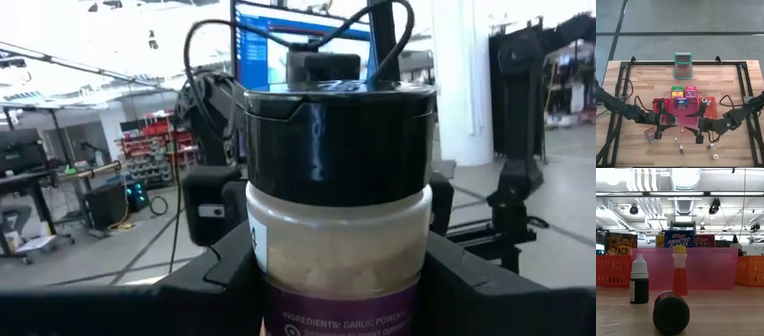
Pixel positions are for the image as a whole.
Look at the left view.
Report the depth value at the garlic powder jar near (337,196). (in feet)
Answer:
0.2
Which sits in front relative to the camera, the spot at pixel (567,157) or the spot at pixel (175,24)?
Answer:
spot at pixel (567,157)
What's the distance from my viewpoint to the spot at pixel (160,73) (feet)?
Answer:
14.8
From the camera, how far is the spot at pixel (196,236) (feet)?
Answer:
0.7
